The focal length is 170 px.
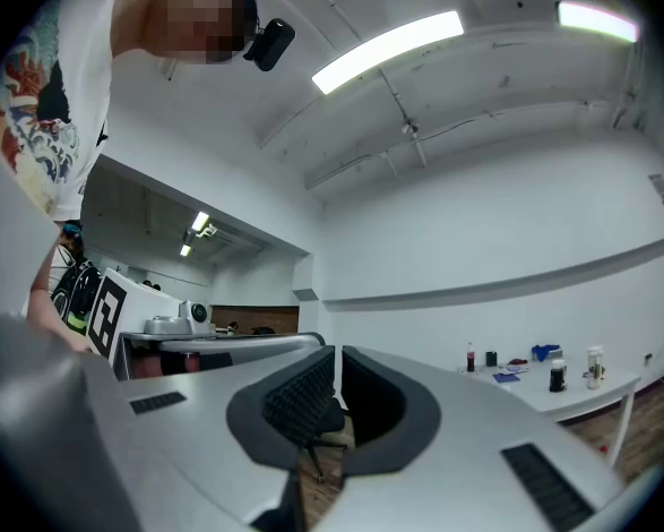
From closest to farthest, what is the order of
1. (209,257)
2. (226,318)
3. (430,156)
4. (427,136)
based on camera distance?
(427,136) → (430,156) → (226,318) → (209,257)

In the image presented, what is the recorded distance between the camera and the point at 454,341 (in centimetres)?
135.8

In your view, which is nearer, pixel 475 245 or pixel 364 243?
pixel 475 245

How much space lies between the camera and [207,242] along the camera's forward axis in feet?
14.796

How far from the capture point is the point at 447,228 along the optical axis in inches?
61.07

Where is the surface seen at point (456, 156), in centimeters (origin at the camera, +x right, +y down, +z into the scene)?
(155.3, -136.5, 162.9)

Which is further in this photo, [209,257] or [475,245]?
[209,257]

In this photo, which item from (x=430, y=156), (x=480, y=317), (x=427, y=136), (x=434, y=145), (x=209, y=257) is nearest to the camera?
(x=480, y=317)

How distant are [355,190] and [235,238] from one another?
9.473 ft

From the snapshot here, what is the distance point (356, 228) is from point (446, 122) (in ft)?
5.579

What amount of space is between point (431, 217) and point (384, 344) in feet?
4.949

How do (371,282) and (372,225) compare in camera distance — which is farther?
(372,225)

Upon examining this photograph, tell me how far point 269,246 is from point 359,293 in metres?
2.659

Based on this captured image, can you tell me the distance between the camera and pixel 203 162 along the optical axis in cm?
136.7

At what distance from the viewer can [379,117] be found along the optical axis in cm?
158.4

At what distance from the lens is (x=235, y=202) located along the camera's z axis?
1.684 meters

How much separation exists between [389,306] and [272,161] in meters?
2.457

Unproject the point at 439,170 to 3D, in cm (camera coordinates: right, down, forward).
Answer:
(133.5, -118.9, 174.9)

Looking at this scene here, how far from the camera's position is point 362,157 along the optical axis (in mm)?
1965

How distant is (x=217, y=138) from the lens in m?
1.474

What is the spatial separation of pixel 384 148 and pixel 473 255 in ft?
5.143

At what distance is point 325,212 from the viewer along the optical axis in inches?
111.65

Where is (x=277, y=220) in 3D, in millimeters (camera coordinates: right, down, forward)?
(-703, -590, 2120)
